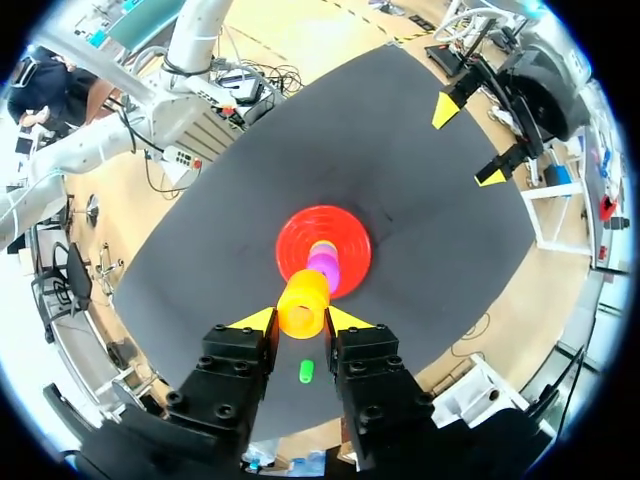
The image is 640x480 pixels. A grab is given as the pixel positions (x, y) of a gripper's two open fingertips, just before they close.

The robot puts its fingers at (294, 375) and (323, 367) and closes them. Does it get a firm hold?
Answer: Yes

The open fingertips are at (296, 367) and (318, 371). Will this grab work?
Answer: Yes

